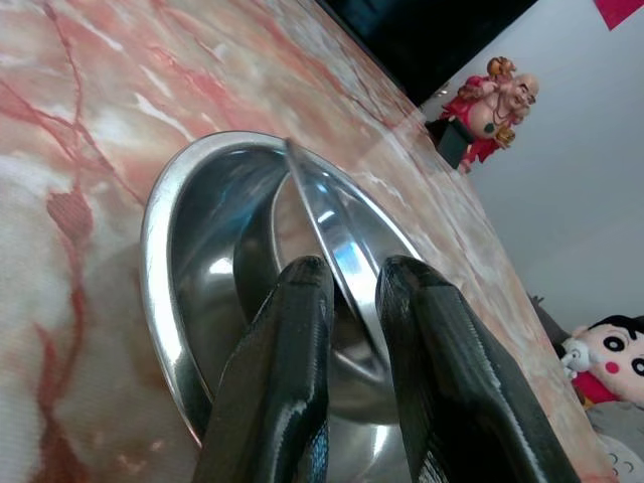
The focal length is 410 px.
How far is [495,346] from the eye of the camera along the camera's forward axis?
6.5cm

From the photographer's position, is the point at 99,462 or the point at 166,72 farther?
the point at 166,72

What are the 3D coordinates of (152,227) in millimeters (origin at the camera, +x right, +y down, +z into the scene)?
(-55, -6, 125)

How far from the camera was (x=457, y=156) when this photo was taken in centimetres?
79.9

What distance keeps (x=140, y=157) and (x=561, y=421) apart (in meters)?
0.437

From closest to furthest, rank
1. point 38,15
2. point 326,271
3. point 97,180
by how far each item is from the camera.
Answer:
point 326,271 → point 97,180 → point 38,15

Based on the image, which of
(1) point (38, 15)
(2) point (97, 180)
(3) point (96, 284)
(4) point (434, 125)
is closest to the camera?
(3) point (96, 284)

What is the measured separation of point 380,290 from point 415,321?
0.111 ft

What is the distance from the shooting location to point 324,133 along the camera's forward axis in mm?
382

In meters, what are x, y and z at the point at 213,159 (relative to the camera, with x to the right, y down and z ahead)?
(-0.045, -0.034, 0.159)

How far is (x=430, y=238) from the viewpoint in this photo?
0.432m

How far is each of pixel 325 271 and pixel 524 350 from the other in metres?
0.424

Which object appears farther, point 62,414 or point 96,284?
point 96,284

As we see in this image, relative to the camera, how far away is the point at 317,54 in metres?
0.538

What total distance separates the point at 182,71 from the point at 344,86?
0.317 meters

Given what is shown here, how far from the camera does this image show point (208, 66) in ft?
0.960

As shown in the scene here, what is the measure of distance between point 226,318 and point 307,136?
22.2 cm

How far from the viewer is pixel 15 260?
12.5 centimetres

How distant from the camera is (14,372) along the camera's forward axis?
0.108 meters

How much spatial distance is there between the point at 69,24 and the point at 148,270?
0.177 metres

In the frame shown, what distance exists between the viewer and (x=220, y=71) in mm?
302

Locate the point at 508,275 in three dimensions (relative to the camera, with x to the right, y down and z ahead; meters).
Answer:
(0.264, 0.040, 0.604)

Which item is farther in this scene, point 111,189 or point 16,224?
point 111,189
